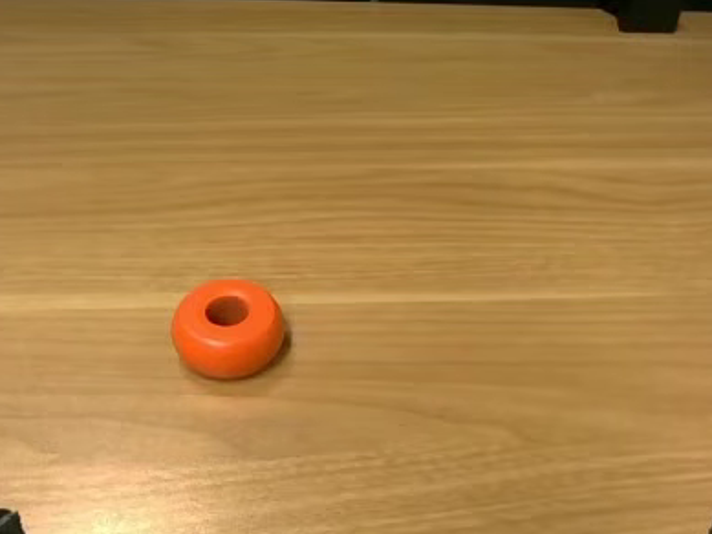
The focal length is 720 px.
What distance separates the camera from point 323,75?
478 mm

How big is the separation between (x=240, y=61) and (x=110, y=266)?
0.219 metres

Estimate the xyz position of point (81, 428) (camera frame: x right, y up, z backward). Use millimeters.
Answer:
(-98, -58, -252)

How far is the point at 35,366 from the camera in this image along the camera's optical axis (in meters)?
0.274

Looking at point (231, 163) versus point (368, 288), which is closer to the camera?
point (368, 288)

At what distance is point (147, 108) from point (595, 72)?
0.993 feet

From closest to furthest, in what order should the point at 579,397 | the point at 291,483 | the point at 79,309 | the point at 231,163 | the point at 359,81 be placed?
the point at 291,483, the point at 579,397, the point at 79,309, the point at 231,163, the point at 359,81

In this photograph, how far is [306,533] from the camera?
0.739 ft

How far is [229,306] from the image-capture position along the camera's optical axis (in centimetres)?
28.3

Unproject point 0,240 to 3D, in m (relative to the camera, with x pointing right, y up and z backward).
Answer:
(-0.164, 0.012, -0.332)

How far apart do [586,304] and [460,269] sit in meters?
0.058

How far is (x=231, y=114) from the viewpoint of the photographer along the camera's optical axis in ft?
1.421

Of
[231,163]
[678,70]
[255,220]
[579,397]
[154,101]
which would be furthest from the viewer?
[678,70]

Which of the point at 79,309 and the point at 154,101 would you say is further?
the point at 154,101

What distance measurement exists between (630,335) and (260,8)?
0.395 meters

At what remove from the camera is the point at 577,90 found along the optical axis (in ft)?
1.581

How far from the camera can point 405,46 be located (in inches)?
20.50

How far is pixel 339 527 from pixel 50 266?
181 millimetres

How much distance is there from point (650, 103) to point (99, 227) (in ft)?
1.157

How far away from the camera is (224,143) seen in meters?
0.407

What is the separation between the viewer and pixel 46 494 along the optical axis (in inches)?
9.10

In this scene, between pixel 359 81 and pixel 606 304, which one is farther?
pixel 359 81

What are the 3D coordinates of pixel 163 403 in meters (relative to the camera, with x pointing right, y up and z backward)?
(-0.071, -0.051, -0.263)
